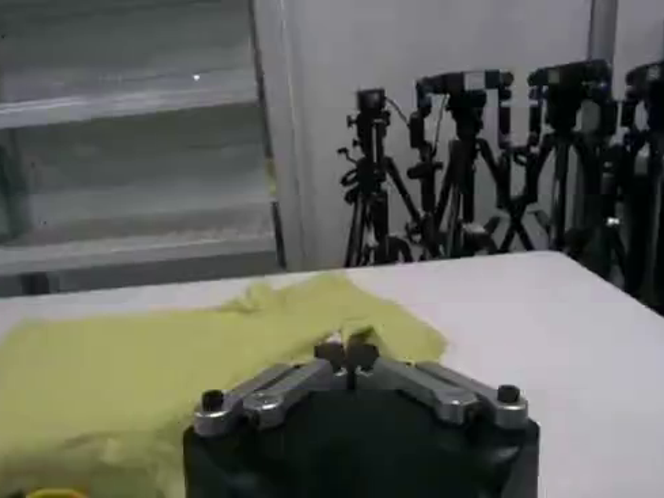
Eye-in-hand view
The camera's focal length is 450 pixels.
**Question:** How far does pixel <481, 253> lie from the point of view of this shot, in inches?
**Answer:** 51.4 inches

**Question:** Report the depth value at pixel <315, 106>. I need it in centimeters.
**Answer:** 159.7 centimeters

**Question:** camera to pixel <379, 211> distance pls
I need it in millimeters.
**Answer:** 1124 millimeters

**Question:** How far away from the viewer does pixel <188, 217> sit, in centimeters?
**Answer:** 140.5 centimeters

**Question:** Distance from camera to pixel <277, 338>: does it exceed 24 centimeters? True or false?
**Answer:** true

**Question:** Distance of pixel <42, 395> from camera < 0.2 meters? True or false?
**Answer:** false

